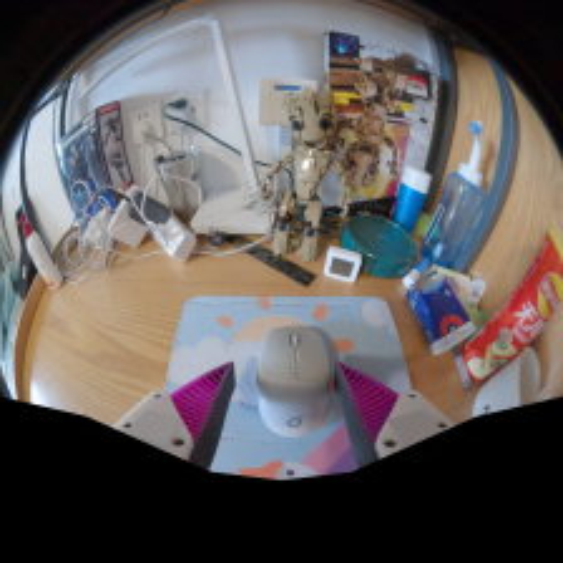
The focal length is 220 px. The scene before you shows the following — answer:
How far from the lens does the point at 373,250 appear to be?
0.286 metres

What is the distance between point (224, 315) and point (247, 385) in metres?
0.087

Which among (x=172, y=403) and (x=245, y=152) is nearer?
(x=172, y=403)

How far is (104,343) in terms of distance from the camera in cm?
20.8

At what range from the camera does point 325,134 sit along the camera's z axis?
232 millimetres

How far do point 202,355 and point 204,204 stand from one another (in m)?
0.275

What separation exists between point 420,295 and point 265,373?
0.700 ft

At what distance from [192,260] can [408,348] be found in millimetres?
314

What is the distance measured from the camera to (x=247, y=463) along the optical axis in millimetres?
137

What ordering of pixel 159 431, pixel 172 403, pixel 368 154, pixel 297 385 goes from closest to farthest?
pixel 159 431, pixel 172 403, pixel 297 385, pixel 368 154

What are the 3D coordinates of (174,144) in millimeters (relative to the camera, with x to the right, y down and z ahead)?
(-207, -264, 326)

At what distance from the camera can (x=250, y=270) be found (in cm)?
29.5

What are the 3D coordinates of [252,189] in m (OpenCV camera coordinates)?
(-0.048, -0.148, 0.334)

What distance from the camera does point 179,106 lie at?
0.260 meters

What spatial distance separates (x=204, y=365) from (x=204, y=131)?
12.82 inches

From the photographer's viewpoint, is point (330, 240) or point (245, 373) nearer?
point (245, 373)

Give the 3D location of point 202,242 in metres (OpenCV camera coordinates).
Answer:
(-0.128, -0.062, 0.335)

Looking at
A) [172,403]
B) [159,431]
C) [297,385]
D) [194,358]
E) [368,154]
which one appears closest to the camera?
[159,431]

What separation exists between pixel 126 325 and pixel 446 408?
402 millimetres

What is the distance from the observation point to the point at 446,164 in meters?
0.286

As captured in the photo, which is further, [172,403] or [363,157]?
[363,157]

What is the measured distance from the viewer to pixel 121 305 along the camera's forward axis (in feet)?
0.821

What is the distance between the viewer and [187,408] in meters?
0.090
